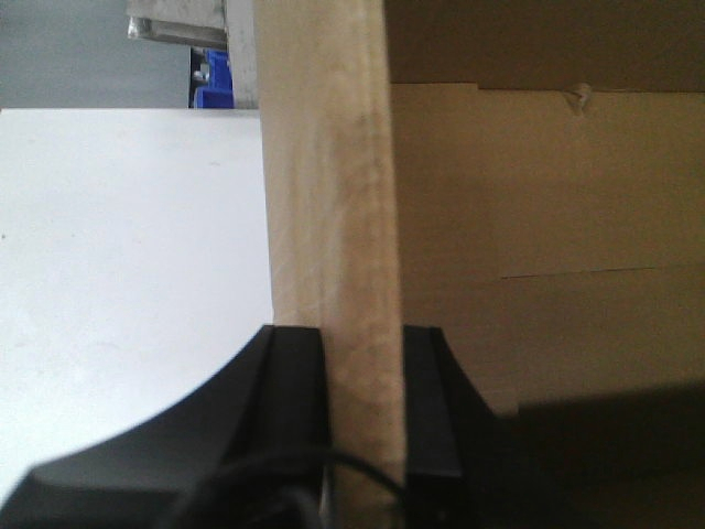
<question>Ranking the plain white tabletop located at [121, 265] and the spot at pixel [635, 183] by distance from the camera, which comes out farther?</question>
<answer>plain white tabletop located at [121, 265]</answer>
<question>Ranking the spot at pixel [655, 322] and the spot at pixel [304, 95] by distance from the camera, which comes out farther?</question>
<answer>spot at pixel [655, 322]</answer>
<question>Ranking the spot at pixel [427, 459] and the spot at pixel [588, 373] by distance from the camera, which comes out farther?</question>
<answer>spot at pixel [588, 373]</answer>
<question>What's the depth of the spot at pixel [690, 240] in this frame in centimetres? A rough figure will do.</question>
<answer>41</answer>
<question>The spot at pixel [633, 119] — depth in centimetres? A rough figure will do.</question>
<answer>40</answer>
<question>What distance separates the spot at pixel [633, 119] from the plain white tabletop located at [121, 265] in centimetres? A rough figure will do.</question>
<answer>50</answer>
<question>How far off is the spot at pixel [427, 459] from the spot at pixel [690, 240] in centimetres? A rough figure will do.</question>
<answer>42</answer>
